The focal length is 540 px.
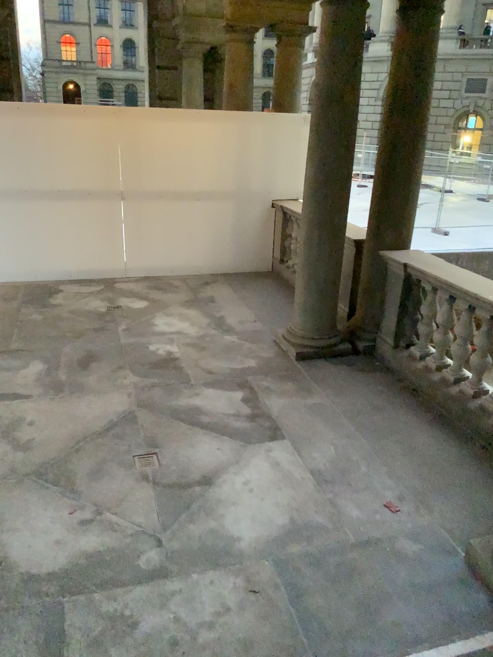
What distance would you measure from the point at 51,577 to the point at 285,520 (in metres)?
1.22

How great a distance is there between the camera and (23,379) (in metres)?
4.42

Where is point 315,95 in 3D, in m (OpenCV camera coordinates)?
(0.56, -1.82, 4.37)

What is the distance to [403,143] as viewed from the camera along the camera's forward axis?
15.4 feet

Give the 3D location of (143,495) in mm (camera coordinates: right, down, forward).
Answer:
(-592, 1013, 3168)

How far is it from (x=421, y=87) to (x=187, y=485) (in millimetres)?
3613

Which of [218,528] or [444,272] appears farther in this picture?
[444,272]

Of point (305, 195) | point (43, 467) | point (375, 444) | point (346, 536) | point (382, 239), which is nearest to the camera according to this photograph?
point (346, 536)

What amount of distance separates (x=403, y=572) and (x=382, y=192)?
3323 mm

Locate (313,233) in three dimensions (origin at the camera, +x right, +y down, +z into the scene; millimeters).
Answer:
(588, -762, 4727)

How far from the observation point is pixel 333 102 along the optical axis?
4340 mm

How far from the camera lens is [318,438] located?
12.5 feet

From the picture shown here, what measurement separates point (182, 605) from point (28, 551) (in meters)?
0.85

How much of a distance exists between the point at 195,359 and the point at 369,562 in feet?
8.31

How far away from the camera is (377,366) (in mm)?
4926

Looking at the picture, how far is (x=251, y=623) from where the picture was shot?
2.39 metres

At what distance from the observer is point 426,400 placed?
434 centimetres

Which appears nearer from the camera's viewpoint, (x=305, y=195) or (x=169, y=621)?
(x=169, y=621)

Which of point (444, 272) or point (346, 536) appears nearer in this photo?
point (346, 536)

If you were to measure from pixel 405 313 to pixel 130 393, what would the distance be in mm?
2467

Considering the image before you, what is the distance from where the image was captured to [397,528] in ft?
9.78

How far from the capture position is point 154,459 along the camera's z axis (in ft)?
11.5

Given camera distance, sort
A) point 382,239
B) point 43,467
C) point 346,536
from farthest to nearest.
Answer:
1. point 382,239
2. point 43,467
3. point 346,536
